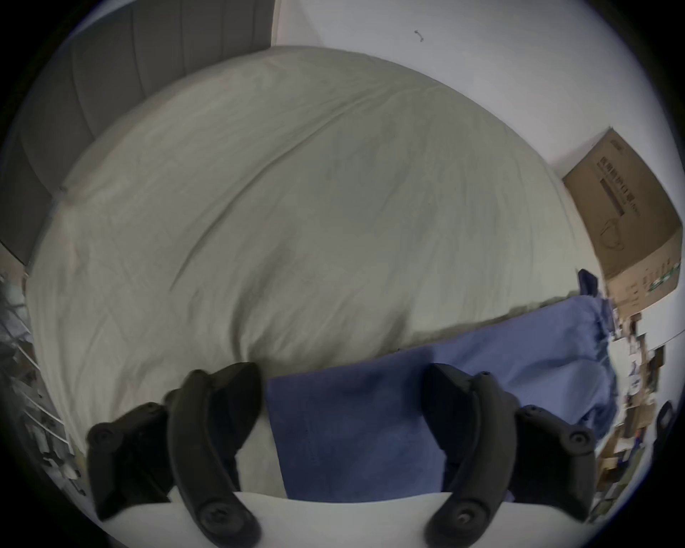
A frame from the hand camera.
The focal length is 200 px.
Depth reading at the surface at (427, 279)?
~0.122 m.
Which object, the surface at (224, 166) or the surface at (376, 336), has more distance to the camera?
The surface at (224, 166).
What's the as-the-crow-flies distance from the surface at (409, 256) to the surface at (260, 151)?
~0.144 m.
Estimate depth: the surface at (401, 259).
~0.124 m.
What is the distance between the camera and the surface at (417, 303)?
~0.115 m.
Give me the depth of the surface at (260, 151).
~0.139 m.
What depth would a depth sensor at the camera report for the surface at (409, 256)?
~0.125 m.
